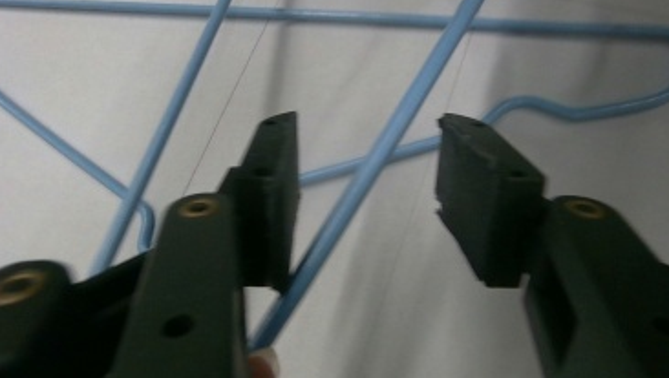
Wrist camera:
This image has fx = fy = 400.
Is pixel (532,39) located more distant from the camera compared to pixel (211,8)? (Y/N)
N

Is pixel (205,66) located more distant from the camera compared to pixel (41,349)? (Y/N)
Y

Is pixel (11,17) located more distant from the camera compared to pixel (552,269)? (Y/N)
Y

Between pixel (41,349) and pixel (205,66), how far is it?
about 155 millimeters

